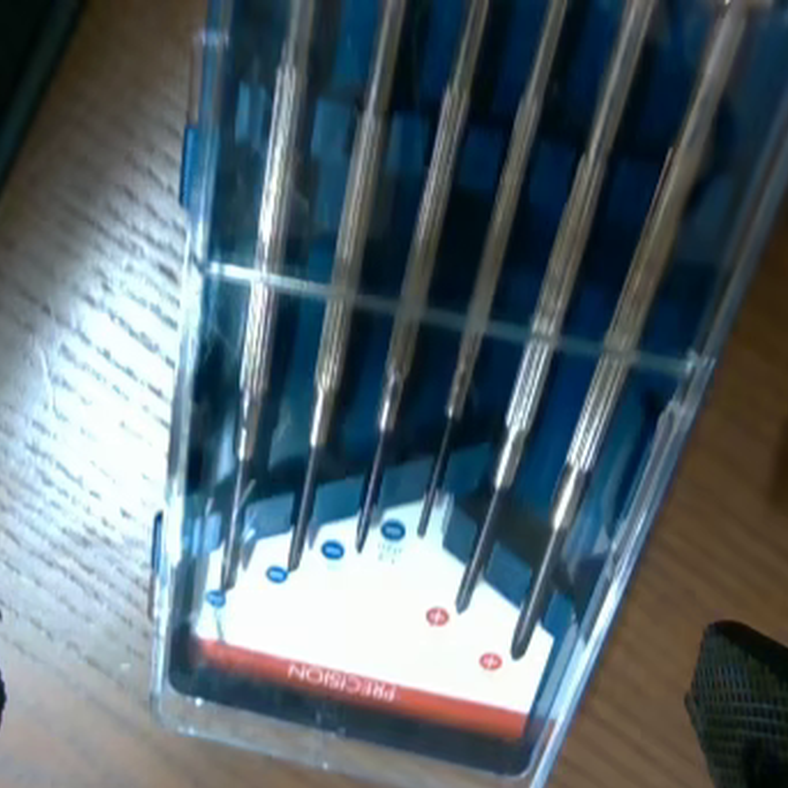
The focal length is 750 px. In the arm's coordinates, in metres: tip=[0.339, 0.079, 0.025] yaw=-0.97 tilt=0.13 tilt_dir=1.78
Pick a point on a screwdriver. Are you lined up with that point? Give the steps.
Screwdriver: pixel (722, 49)
Going straight down, the gripper lands at: (362, 548)
Error right in the picture ~ 0.043 m
Error up in the picture ~ 0.075 m
Picture right, in the arm's axes = (cos(yaw), sin(yaw)) = (cos(-0.97), sin(-0.97)) = (0.565, -0.825)
Picture up, in the arm's axes = (-sin(yaw), cos(yaw)) = (0.825, 0.565)
Move = error right * picture right + error up * picture up = 0.043 * (0.565, -0.825) + 0.075 * (0.825, 0.565) = (0.086, 0.007) m
Goal = tip + move = (0.339, 0.079) + (0.086, 0.007) = (0.425, 0.086) m
Distance to move = sqrt(0.086**2 + 0.007**2) = 0.086 m
Lined up (within 0.02 m)? 0.086 >= 0.02, so no
